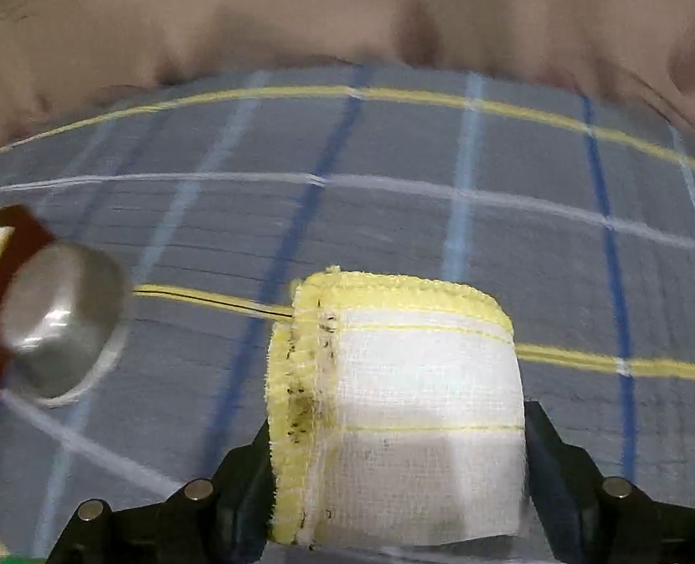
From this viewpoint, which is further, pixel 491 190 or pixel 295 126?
pixel 295 126

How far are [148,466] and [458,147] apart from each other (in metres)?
0.30

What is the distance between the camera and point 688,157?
0.27 m

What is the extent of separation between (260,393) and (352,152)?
0.19 metres

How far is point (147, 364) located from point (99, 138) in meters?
0.33

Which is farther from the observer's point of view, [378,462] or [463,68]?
[463,68]

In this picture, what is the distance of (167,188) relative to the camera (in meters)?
0.30

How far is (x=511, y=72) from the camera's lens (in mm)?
313

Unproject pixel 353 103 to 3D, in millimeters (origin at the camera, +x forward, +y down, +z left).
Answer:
(325, -156, -1)

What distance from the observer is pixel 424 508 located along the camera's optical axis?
0.09 meters

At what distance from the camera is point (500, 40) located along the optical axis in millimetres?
290

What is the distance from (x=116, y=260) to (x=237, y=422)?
0.17 metres

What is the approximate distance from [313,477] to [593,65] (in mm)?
396

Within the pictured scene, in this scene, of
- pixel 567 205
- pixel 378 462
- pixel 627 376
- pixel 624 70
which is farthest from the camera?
pixel 624 70

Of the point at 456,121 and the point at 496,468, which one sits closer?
the point at 496,468

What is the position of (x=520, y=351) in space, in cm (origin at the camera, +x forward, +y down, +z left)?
(19.1, 3.6, -8.9)

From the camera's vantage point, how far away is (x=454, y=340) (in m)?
0.10

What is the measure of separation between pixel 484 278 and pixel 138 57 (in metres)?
0.46

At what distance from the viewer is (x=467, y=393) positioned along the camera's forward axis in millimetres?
95

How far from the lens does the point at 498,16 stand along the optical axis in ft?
0.89

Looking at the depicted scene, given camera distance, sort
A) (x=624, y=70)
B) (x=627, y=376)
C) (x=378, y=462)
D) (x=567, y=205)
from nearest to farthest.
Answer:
(x=378, y=462)
(x=627, y=376)
(x=567, y=205)
(x=624, y=70)

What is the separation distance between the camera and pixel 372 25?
12.47 inches

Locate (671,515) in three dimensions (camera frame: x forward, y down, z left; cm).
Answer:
(5.3, 5.0, -6.7)
